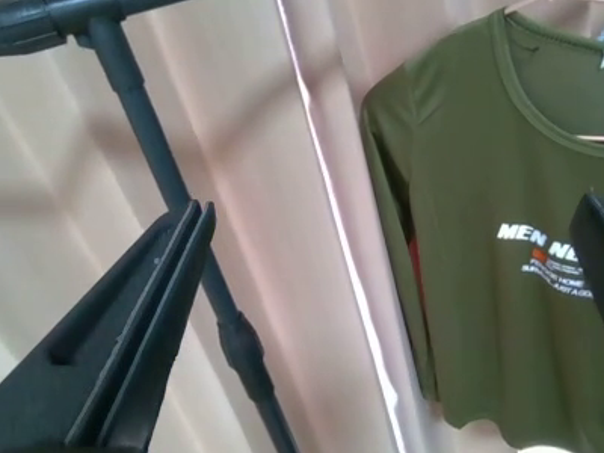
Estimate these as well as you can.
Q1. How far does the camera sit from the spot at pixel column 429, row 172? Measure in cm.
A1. 56.4

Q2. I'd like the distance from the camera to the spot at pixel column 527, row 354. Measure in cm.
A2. 59.0

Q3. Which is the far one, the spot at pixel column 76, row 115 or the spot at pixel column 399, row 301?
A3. spot at pixel column 399, row 301

